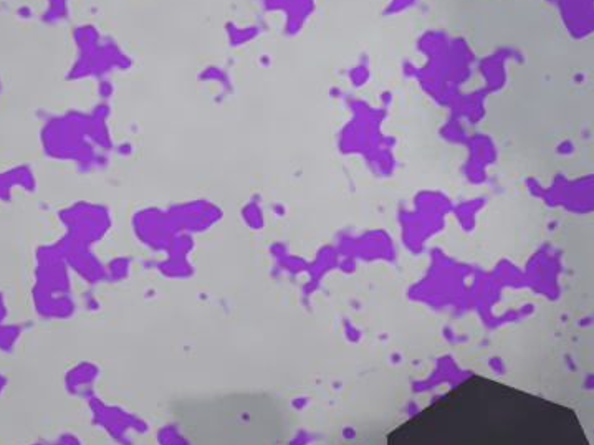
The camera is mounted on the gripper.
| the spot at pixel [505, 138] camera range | 0.145 metres |
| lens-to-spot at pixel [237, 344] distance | 0.162 metres |
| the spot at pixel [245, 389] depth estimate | 0.165 metres |
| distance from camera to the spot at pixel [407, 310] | 0.157 metres |
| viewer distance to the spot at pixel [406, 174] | 0.149 metres |
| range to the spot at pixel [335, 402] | 0.165 metres |
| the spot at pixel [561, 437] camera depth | 0.148 metres |
